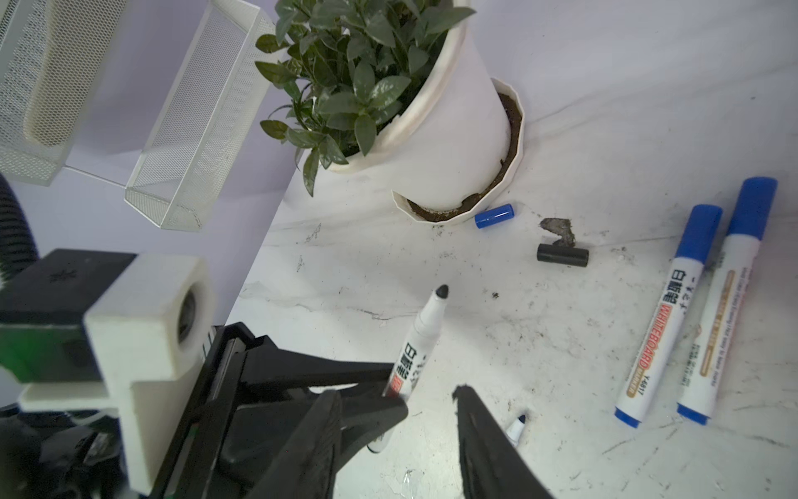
To group a napkin with the blue cap at (x=705, y=215), which side of the photo, right or left, should it be placed on?

right

From the camera's view, is it untrue that the blue cap at (x=705, y=215) is not to the left of the potted plant?

no

